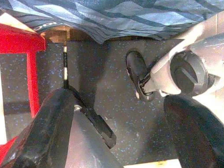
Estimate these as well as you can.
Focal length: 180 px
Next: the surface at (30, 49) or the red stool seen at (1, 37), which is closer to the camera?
the red stool seen at (1, 37)
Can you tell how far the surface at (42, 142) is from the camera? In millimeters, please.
58 mm
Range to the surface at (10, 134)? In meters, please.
0.627 m
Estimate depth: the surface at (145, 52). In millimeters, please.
681 mm
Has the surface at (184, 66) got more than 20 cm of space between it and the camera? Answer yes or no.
yes
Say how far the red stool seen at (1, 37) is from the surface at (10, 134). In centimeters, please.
43.5 cm
